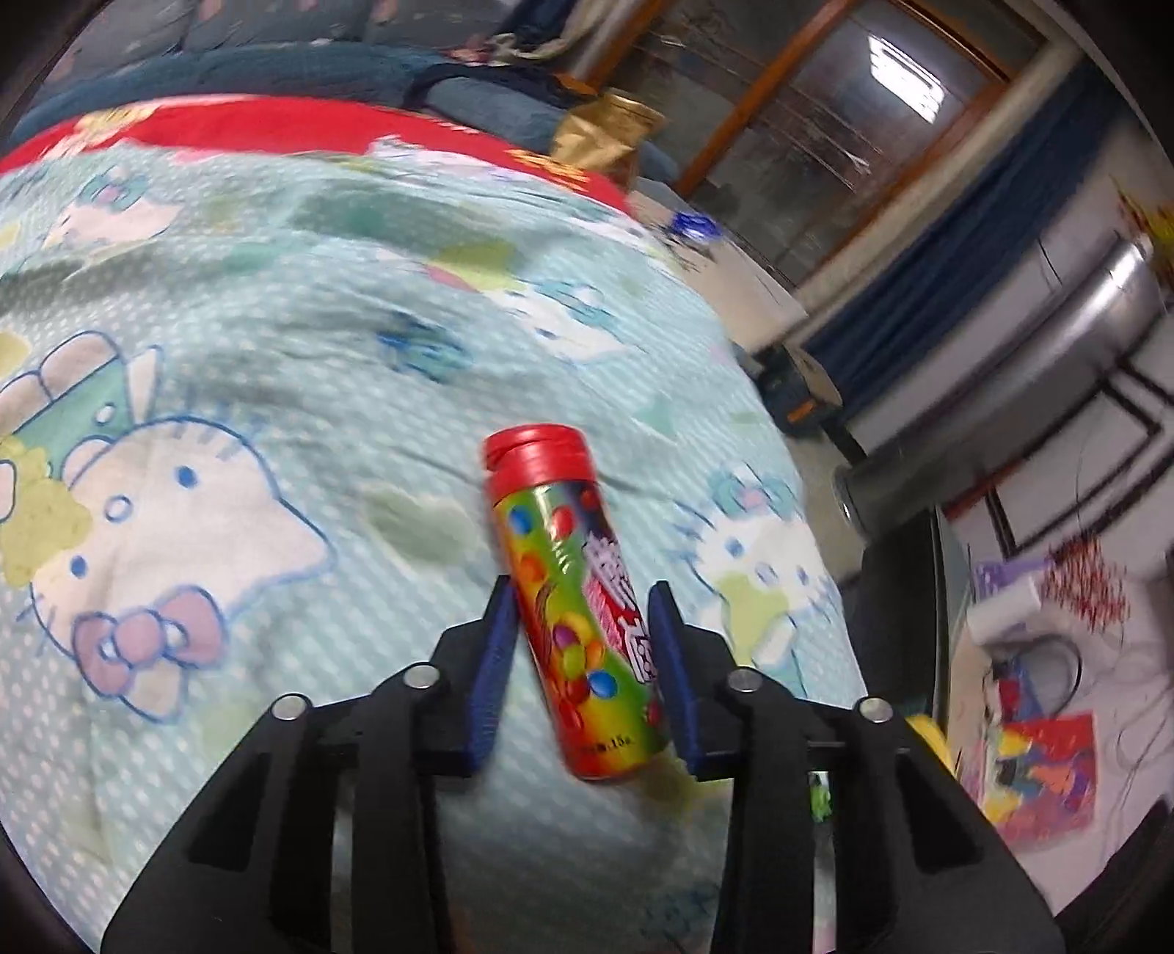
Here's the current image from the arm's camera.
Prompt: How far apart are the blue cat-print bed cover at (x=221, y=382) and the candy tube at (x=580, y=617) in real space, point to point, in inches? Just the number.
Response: 4.4

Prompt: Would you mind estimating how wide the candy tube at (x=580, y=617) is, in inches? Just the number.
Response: 1.2

